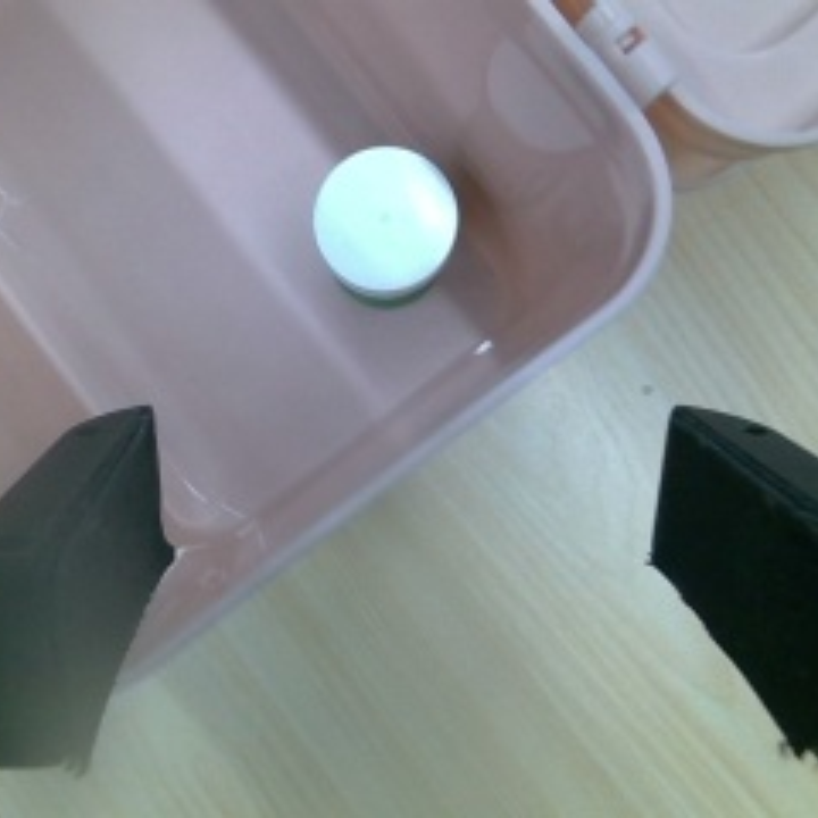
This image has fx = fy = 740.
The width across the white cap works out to 4.2 centimetres.
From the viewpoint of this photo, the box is 26.6 centimetres away.
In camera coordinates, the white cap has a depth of 20.5 centimetres.
